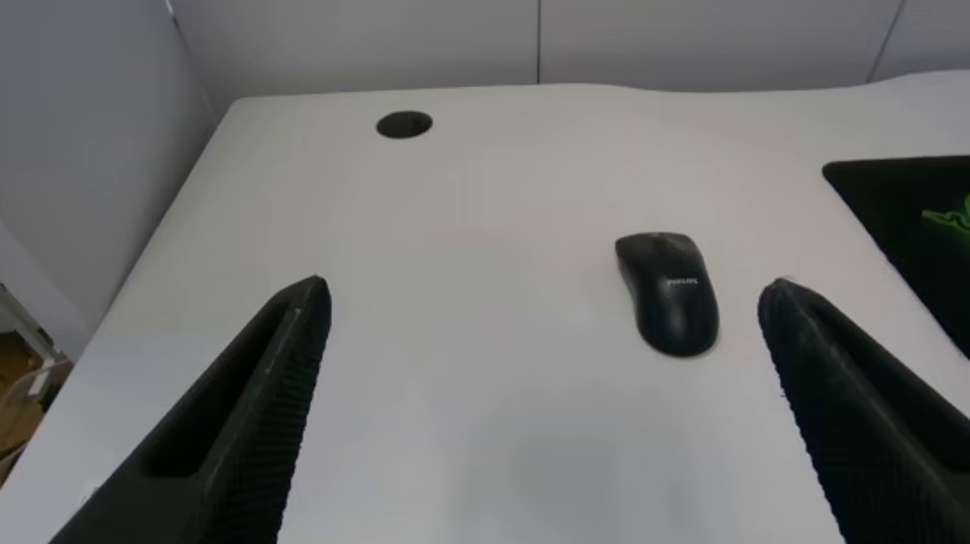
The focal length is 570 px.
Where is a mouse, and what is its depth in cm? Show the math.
Position in the image: (658, 256)
Endpoints: (634, 304), (708, 281)
Apparent size = √((708 - 634)² + (304 - 281)²) = 77 px
Real size ≈ 5.1 cm
Depth = focal length × real size / apparent size = 570 × 5.1 / 77 = 37.8 cm
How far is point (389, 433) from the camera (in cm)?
34.5
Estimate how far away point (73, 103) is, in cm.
41.0
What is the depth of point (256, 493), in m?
0.08
